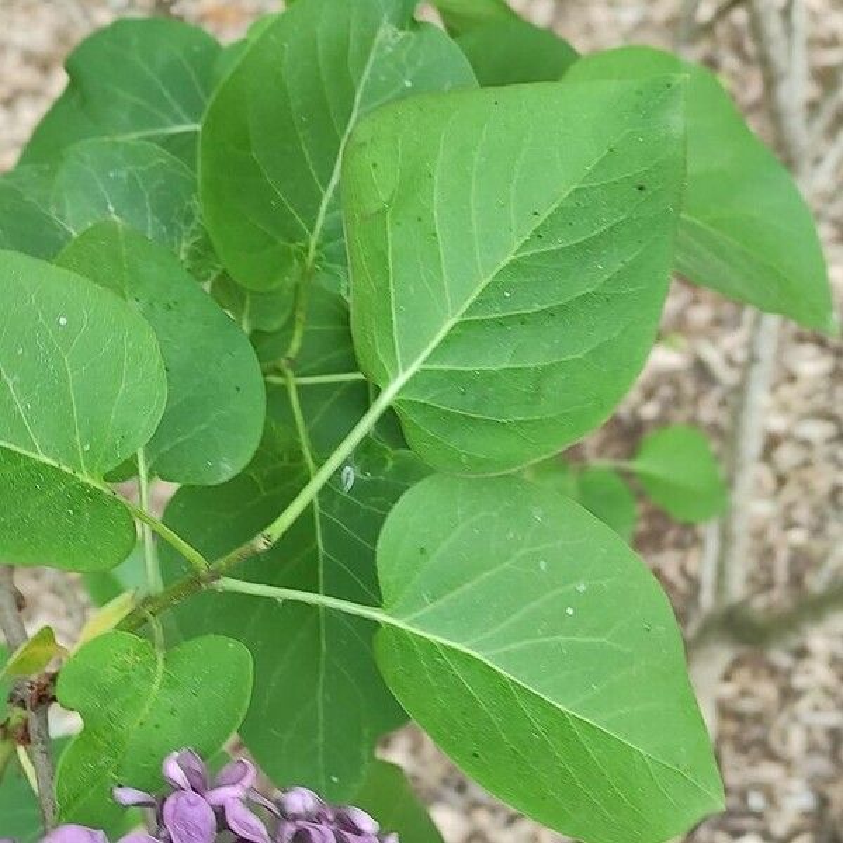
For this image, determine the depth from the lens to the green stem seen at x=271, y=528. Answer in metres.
Its depth is about 0.320 metres.
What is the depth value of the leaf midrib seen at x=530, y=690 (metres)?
It's 0.313 metres away.
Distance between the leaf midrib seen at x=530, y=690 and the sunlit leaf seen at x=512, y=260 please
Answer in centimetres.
Straight line: 7.6 centimetres.
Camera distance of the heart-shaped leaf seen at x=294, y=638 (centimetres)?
Roughly 37.3 centimetres.
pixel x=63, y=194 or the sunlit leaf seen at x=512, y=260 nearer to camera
It looks like the sunlit leaf seen at x=512, y=260 is nearer.
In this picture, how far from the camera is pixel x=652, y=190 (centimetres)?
Pixel x=652, y=190 sits about 30.7 centimetres away.
